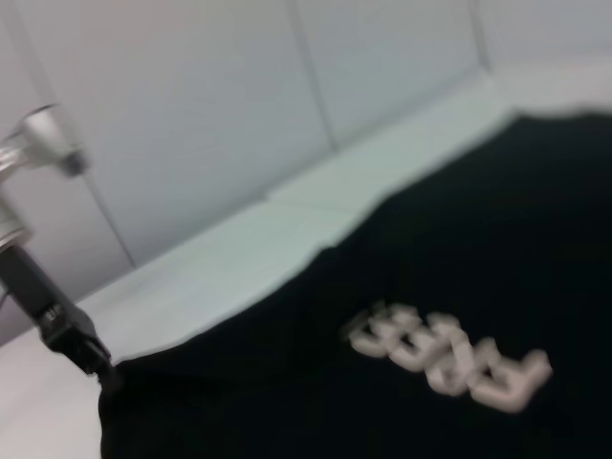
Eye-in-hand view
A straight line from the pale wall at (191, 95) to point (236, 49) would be 11cm long.
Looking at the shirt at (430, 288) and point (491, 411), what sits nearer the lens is point (491, 411).
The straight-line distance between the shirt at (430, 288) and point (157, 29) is 60cm.
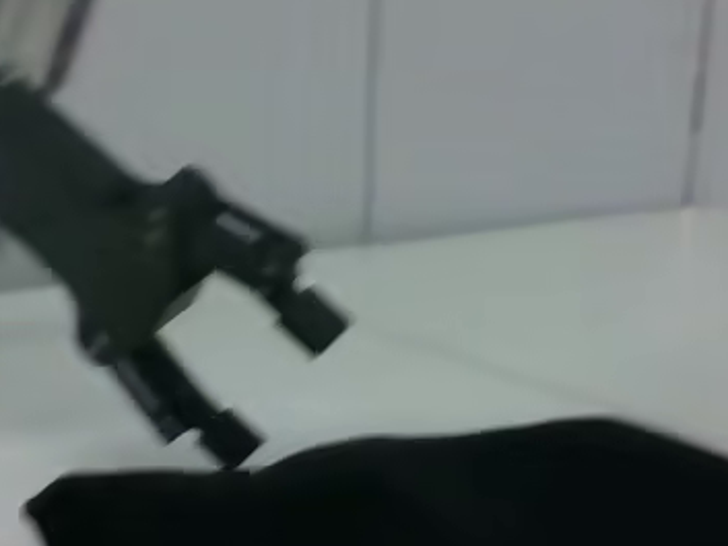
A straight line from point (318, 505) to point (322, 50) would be 60cm long.
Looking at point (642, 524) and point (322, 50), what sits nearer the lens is point (642, 524).
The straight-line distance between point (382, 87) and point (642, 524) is 63cm.
